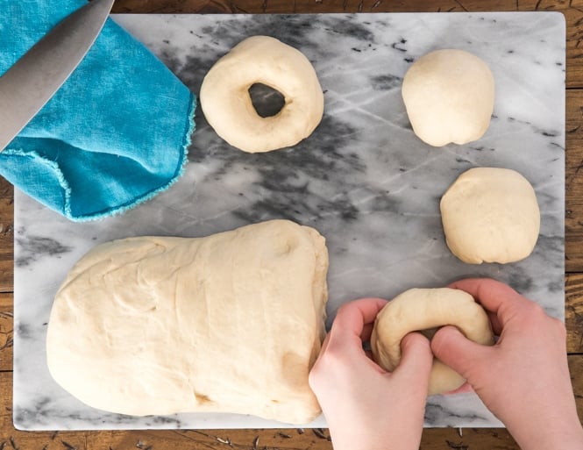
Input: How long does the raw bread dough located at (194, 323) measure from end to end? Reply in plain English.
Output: I'd guess 194 millimeters.
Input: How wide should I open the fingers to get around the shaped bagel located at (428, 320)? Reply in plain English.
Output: I'd estimate 83 millimeters.
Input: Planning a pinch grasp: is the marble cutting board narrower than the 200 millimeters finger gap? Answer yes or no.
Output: No.
